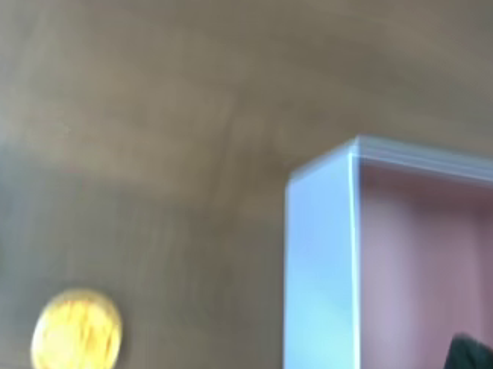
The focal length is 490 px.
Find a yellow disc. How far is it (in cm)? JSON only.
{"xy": [76, 342], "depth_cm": 29.2}
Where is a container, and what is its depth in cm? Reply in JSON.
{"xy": [437, 240], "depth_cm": 42.5}
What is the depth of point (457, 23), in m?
0.506
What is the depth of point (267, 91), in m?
0.411
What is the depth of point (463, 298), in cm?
41.8
